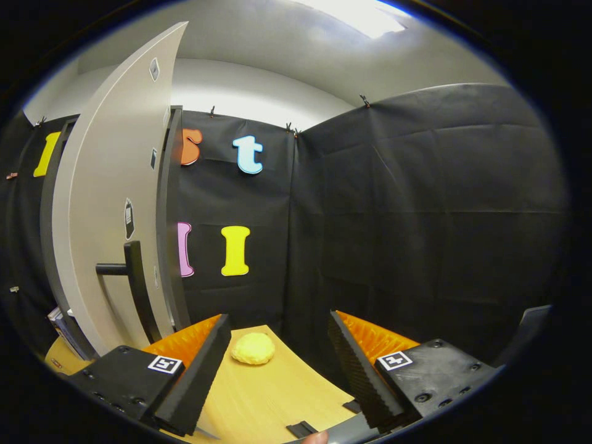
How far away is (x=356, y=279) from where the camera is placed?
0.635 meters

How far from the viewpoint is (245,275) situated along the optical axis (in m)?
0.832

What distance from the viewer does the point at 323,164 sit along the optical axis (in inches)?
31.20

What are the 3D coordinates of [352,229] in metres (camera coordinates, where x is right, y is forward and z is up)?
(0.211, 0.676, -0.029)

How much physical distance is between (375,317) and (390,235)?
1.103 ft

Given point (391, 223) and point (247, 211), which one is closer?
point (391, 223)

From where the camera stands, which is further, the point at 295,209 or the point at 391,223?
the point at 295,209

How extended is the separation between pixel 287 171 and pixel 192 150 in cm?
47.6

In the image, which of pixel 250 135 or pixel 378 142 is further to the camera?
pixel 250 135

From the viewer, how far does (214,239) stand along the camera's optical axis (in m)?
0.763

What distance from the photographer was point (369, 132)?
24.00 inches

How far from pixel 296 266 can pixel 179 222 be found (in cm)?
58.8

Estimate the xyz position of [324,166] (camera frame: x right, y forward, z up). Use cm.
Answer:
(12.8, 78.9, 27.8)

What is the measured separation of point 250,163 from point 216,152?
17.6cm

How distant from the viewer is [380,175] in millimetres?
593

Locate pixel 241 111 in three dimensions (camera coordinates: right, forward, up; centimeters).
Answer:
(-26.3, 78.2, 67.7)

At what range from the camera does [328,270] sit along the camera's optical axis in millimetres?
737

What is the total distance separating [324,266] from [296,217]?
0.293 metres

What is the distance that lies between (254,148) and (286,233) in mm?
502

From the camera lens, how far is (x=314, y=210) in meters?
0.822

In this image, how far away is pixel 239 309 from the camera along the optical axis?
81.1cm
